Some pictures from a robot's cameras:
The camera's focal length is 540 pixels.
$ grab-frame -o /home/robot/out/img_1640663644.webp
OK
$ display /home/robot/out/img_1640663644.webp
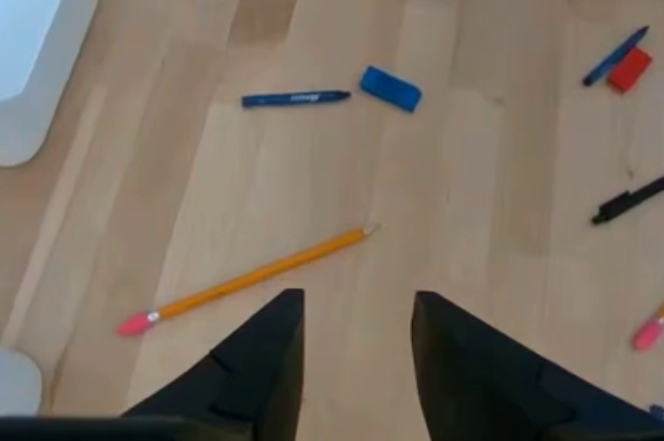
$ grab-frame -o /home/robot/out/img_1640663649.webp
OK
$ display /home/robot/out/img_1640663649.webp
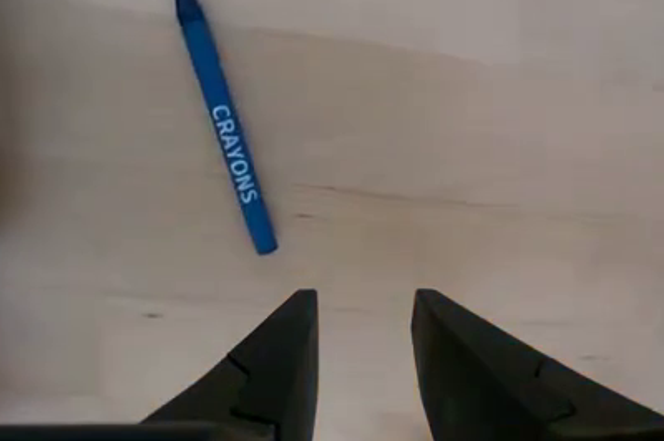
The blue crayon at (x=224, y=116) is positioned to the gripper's left.
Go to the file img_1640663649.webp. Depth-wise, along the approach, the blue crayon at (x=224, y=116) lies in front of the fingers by 6.6 cm.
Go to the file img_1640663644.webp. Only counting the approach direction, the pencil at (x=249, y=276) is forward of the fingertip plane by 25.7 cm.
